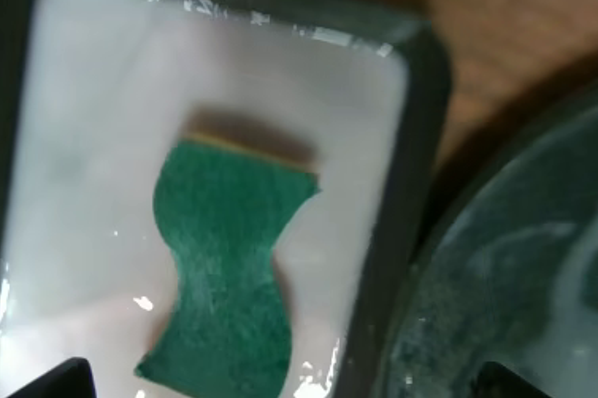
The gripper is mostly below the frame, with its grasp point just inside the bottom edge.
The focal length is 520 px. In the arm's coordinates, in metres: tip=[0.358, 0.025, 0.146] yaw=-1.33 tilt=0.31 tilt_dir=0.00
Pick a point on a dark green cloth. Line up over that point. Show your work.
Dark green cloth: pixel (227, 199)
Going straight down, the gripper lands at: (258, 237)
Offset right in the image ≈ -0.013 m
Offset up in the image ≈ 0.017 m
Image right, in the arm's axes = (cos(yaw), sin(yaw)) = (cos(-1.33), sin(-1.33)) = (0.238, -0.971)
Image up, in the arm's axes = (-sin(yaw), cos(yaw)) = (0.971, 0.238)
Move = offset right · image right + offset up · image up = -0.013 · (0.238, -0.971) + 0.017 · (0.971, 0.238) = (0.013, 0.017) m
New position = tip + move = (0.358, 0.025) + (0.013, 0.017) = (0.371, 0.042) m
Length of the move = √(0.013² + 0.017²) = 0.021 m
Already lined up (within 0.02 m)? 0.021 ≥ 0.02, so no
